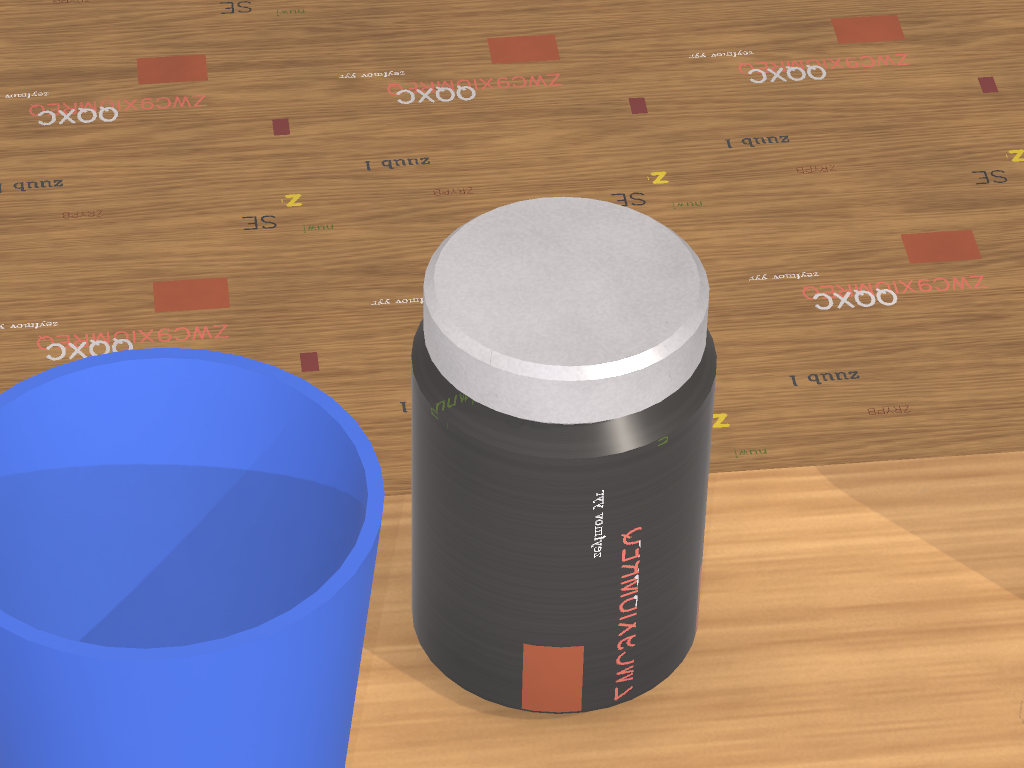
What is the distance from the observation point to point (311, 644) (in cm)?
62.6

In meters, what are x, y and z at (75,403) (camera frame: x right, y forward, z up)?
(-0.082, 0.670, -0.004)

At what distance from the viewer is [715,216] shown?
2119 mm

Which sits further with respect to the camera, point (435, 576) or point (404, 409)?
point (404, 409)

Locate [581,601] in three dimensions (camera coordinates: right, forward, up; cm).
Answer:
(1.4, 72.0, -4.4)

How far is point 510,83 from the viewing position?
87.22 inches

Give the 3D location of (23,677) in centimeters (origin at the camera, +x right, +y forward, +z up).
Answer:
(-8.5, 62.3, -5.1)

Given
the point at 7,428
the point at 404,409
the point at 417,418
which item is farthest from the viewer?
the point at 404,409

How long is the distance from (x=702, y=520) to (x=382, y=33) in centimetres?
154.3

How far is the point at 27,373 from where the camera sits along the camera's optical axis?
2.00 metres

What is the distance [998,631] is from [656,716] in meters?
0.08

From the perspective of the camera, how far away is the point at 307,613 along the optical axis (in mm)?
619

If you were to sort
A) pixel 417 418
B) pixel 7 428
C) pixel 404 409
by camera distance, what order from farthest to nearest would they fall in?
pixel 404 409 > pixel 417 418 > pixel 7 428

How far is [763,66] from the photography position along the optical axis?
2.23 meters

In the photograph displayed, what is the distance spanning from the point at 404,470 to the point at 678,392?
1247 mm

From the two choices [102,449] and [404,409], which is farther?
[404,409]

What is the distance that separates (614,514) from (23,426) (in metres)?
0.12

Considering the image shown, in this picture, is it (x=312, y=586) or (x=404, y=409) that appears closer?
(x=312, y=586)

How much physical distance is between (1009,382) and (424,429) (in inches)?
52.41

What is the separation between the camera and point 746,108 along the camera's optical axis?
220.0cm

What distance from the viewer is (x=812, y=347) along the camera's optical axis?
2.03 metres

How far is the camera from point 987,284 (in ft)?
6.81

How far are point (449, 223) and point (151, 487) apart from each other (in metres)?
1.43
